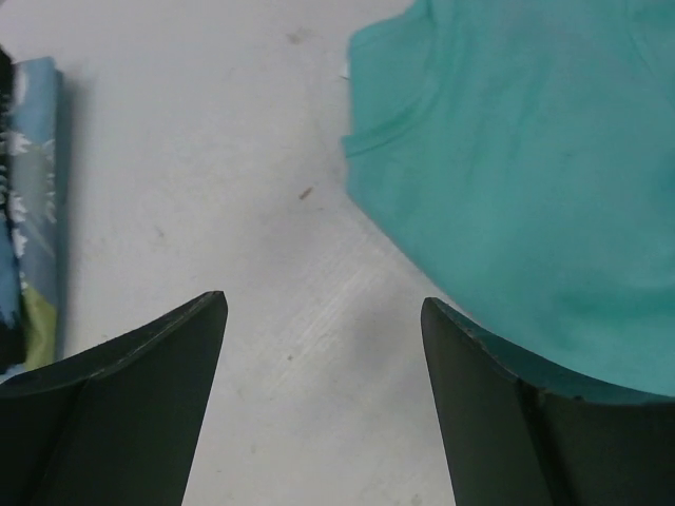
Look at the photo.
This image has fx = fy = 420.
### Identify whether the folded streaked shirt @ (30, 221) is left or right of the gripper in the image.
Pretty sure it's left.

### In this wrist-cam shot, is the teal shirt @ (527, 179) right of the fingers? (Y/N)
Y

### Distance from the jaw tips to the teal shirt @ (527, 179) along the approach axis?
I'd say 14.5 centimeters.

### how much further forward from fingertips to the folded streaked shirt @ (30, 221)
Around 13.5 centimeters to go.

